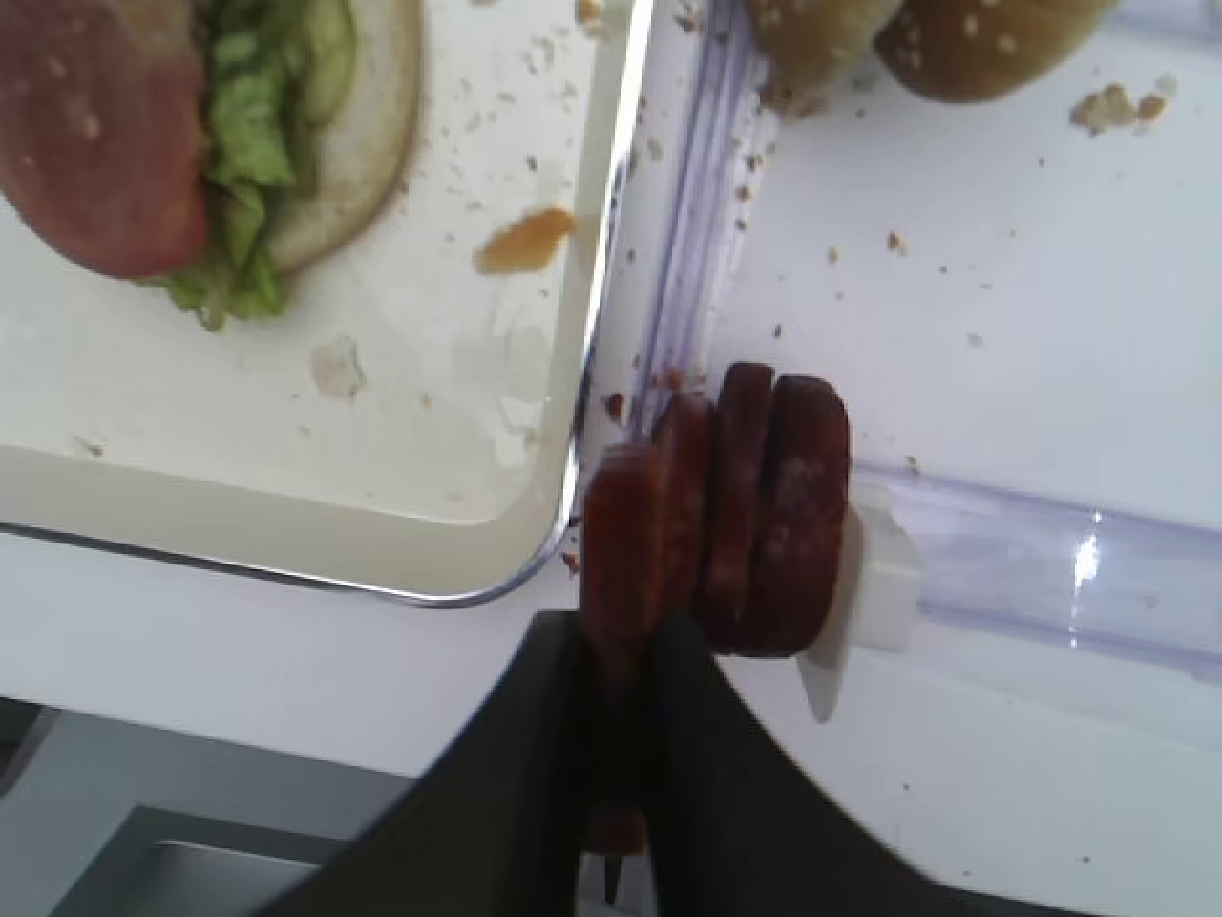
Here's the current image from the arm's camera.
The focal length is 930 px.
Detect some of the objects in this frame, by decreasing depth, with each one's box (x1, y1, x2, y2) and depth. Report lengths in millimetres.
clear plastic tray: [634, 0, 1222, 676]; 206 mm
sandwich: [0, 0, 420, 331]; 171 mm
red sausage slice: [0, 0, 206, 277]; 170 mm
red sausage slice: [697, 363, 773, 653]; 167 mm
red sausage slice: [653, 394, 716, 615]; 165 mm
red sausage slice: [741, 376, 850, 657]; 162 mm
brown bread roll: [876, 0, 1115, 103]; 142 mm
brown bread roll: [747, 0, 901, 94]; 141 mm
red sausage slice: [580, 445, 664, 856]; 102 mm

